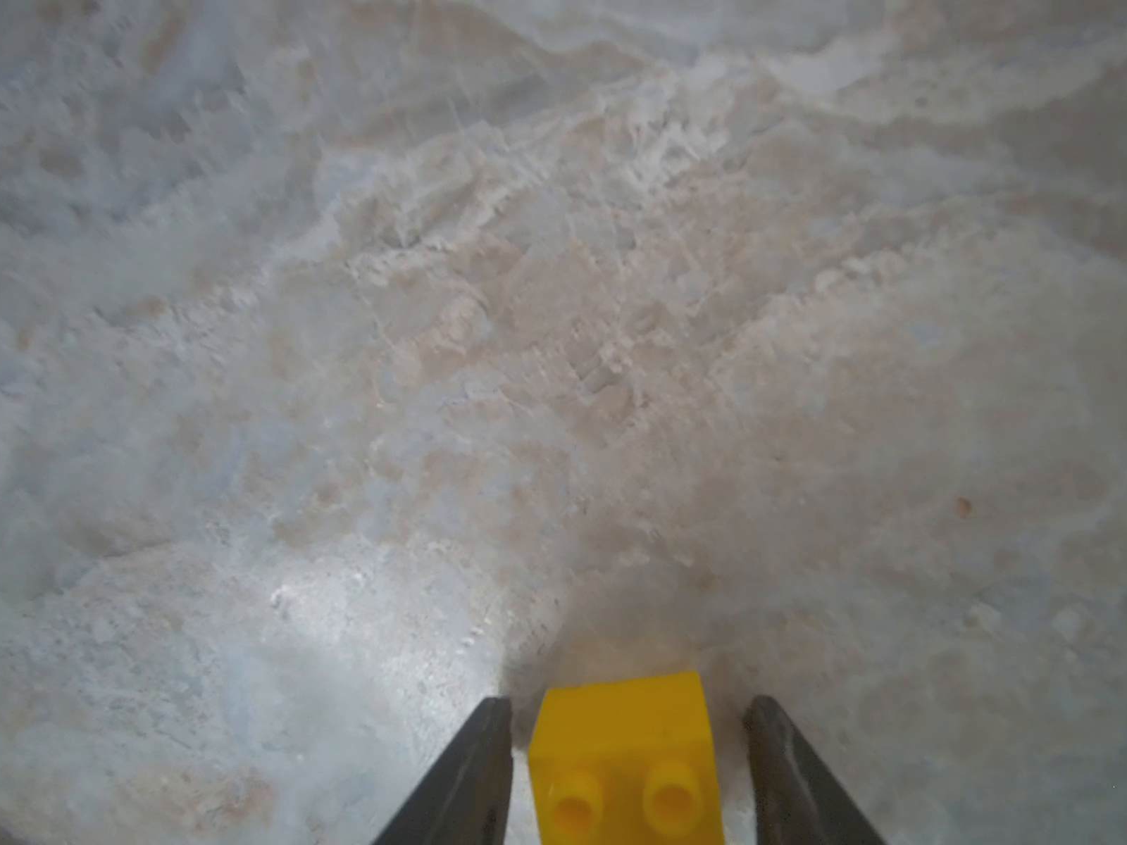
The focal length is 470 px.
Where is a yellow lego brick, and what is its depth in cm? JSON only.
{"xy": [623, 746], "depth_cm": 8.0}
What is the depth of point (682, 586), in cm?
9.7
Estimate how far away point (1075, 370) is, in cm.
9.1
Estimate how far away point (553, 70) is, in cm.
8.9
